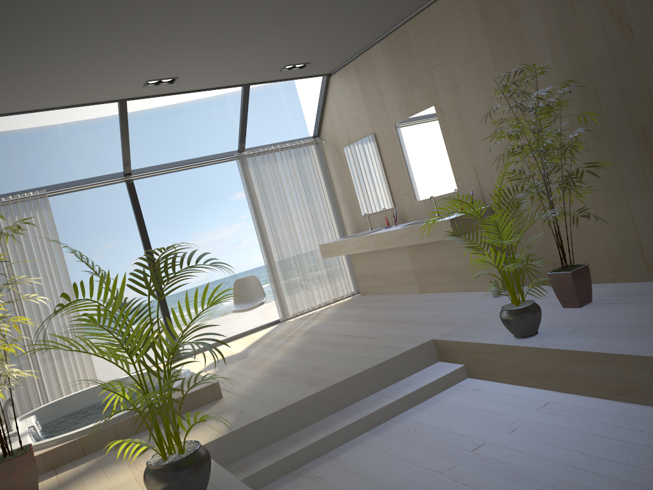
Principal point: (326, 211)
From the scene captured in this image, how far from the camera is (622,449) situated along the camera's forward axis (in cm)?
250

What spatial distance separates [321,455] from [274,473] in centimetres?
30

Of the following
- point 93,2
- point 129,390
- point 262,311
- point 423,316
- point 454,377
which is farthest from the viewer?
point 262,311

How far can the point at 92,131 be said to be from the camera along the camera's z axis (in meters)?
15.9

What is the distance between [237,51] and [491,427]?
12.4 feet

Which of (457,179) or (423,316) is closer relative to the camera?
(423,316)

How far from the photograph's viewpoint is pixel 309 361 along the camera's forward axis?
4525 millimetres

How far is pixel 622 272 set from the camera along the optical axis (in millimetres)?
4248

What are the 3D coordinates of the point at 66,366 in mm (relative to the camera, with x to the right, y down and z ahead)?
(-2564, 1533, 5570)

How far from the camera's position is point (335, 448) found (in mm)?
3355

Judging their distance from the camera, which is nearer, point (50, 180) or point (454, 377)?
point (454, 377)

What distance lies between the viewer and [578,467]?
8.03 ft

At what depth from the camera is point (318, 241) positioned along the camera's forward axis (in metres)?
7.09

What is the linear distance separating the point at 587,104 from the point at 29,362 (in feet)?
17.7

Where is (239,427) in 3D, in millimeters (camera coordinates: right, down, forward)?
(-522, 1299, 3386)

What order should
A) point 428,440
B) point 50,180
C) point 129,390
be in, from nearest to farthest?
point 129,390 → point 428,440 → point 50,180

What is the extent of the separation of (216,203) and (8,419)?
1272 cm

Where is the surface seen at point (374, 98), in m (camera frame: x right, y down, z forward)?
(0.53, -1.25, 6.28)

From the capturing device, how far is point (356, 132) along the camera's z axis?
22.0 feet

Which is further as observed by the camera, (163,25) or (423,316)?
(423,316)

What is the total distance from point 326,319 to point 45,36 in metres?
3.86

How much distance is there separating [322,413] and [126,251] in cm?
1343

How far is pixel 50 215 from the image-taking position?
18.6ft
